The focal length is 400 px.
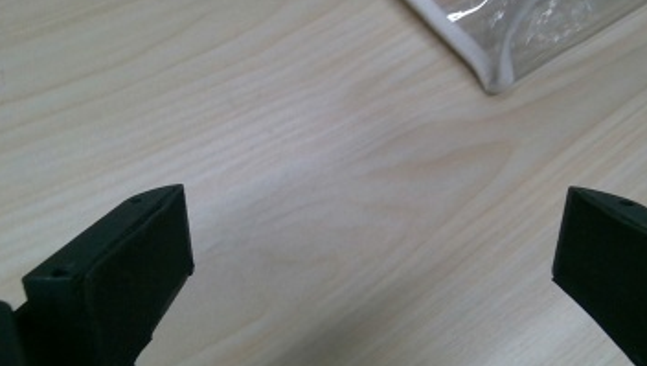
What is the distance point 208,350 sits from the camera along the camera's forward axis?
0.142 metres

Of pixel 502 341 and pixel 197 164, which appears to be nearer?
pixel 502 341

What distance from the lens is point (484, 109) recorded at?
18.4 centimetres

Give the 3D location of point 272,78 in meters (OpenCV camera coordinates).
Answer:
(-0.024, -0.050, 0.189)

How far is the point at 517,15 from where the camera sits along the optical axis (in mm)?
204

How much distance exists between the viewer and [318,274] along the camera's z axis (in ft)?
0.501

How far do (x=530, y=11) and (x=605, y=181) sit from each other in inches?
3.85

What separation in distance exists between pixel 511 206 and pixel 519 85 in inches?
2.54

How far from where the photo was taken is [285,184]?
0.167 m

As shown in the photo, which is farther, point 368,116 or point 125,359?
point 368,116

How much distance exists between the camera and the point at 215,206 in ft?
0.534

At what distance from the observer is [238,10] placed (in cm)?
20.5

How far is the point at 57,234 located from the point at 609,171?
0.233m

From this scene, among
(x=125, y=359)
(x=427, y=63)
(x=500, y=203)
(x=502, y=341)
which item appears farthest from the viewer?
(x=427, y=63)

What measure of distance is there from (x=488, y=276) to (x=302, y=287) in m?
0.072

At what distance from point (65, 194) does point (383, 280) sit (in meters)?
0.132

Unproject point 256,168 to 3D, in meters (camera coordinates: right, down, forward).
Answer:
(-0.028, -0.006, 0.170)

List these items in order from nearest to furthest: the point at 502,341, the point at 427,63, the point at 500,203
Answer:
the point at 502,341 < the point at 500,203 < the point at 427,63

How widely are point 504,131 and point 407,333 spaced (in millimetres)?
101

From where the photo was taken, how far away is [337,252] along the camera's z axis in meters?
0.156

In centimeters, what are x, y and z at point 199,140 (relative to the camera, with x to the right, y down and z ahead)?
(-5.4, -1.8, 17.4)

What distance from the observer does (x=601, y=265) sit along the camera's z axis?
0.076 metres

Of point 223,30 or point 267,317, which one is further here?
point 223,30
